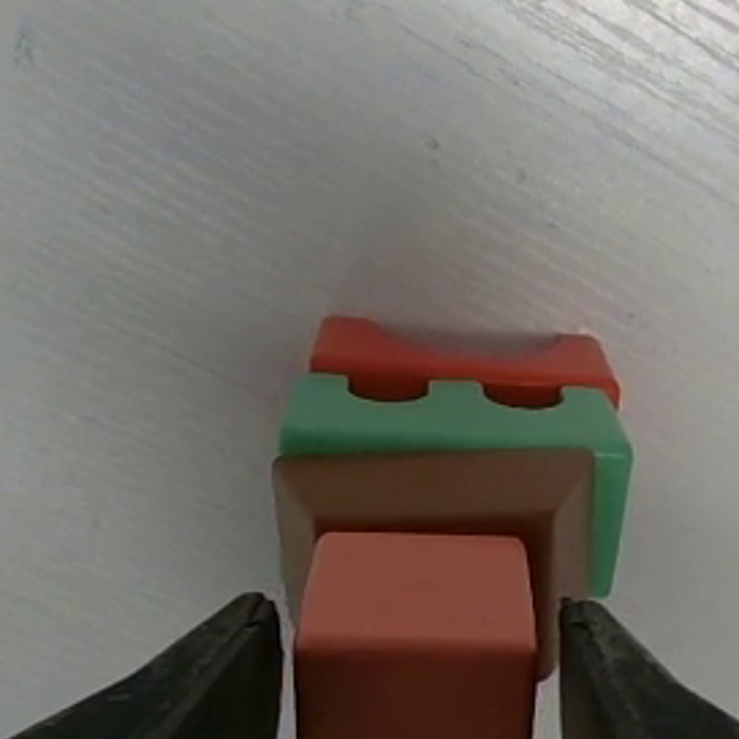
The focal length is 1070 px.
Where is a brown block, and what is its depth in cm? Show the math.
Pixel: (417, 626)
Endpoints: (297, 679), (533, 679)
Apparent size = 533 - 297 = 236 px
True size ≈ 2.9 cm
Distance = focal length * true size / apparent size = 1070 * 2.9 / 236 = 13.1 cm
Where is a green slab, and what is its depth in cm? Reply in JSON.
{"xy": [327, 422], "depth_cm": 17.4}
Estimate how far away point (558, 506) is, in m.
0.157
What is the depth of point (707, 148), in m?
0.213
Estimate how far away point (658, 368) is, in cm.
23.3
